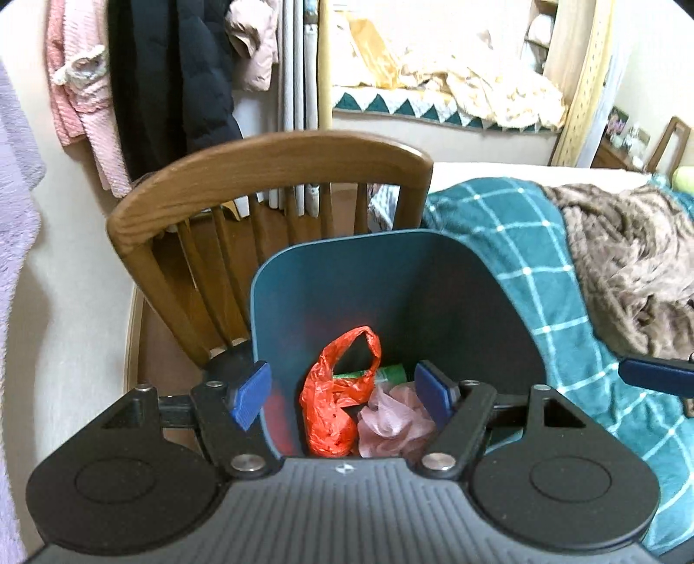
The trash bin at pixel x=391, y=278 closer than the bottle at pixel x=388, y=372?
Yes
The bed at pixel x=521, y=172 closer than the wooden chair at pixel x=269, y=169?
No
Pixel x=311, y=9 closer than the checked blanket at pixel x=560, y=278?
No
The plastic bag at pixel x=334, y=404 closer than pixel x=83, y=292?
Yes
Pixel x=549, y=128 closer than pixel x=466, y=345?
No
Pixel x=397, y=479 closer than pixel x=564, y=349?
Yes
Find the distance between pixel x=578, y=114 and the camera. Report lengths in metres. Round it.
About 1.40 m.
